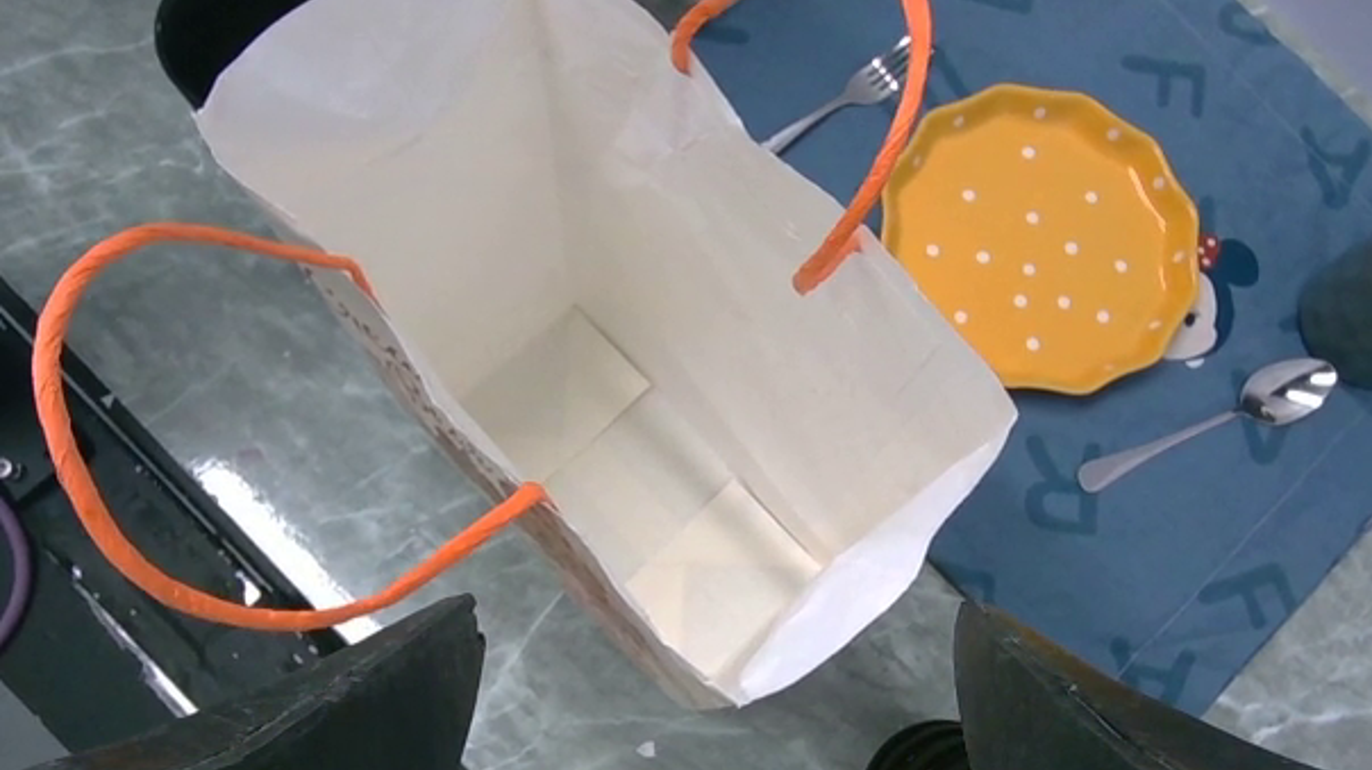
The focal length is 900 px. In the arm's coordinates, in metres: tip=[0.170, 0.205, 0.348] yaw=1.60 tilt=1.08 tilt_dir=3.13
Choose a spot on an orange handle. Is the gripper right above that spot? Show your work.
Orange handle: pixel (487, 530)
Spot straight below the gripper: (693, 675)
Gap right in the picture ≈ -0.051 m
Gap up in the picture ≈ 0.026 m
Picture right, in the arm's axes = (cos(yaw), sin(yaw)) = (cos(1.60), sin(1.60)) = (-0.029, 1.000)
Picture up, in the arm's axes = (-sin(yaw), cos(yaw)) = (-1.000, -0.029)
Move = gap right × picture right + gap up × picture up = -0.051 × (-0.029, 1.000) + 0.026 × (-1.000, -0.029) = (-0.025, -0.052) m
Goal = tip + move = (0.170, 0.205) + (-0.025, -0.052) = (0.145, 0.153) m
Distance to move = √((-0.025)² + (-0.052)²) = 0.058 m
Lined up (within 0.02 m)? 0.058 ≥ 0.02, so no
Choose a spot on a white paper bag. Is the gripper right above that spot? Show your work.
White paper bag: pixel (569, 223)
Spot straight below the gripper: (693, 675)
Gap right in the picture ≈ -0.063 m
Gap up in the picture ≈ 0.205 m
Picture right, in the arm's axes = (cos(yaw), sin(yaw)) = (cos(1.60), sin(1.60)) = (-0.029, 1.000)
Picture up, in the arm's axes = (-sin(yaw), cos(yaw)) = (-1.000, -0.029)
Move = gap right × picture right + gap up × picture up = -0.063 × (-0.029, 1.000) + 0.205 × (-1.000, -0.029) = (-0.203, -0.069) m
Goal = tip + move = (0.170, 0.205) + (-0.203, -0.069) = (-0.033, 0.136) m
Distance to move = √((-0.203)² + (-0.069)²) = 0.214 m
Lined up (within 0.02 m)? 0.214 ≥ 0.02, so no
